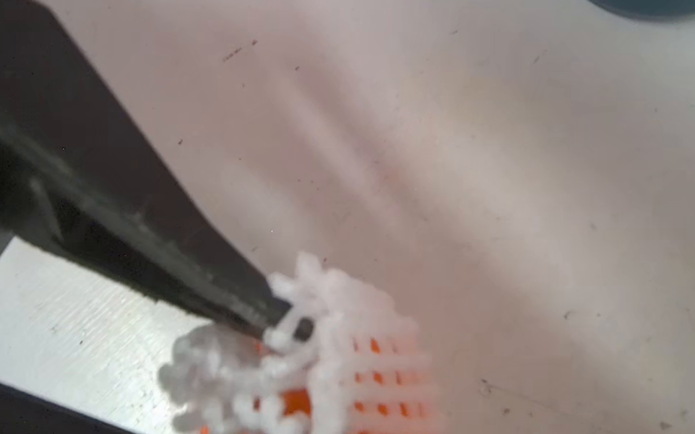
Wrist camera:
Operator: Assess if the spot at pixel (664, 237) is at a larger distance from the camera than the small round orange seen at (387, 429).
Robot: yep
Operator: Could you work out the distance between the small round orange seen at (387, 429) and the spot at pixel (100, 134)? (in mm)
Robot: Best guess: 80 mm.
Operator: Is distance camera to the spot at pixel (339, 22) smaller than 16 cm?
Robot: nope
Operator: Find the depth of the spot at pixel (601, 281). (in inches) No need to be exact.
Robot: I'd say 7 in.
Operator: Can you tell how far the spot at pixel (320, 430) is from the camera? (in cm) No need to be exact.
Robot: 9 cm.
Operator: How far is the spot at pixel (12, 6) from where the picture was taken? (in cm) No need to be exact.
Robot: The camera is 7 cm from the spot at pixel (12, 6).
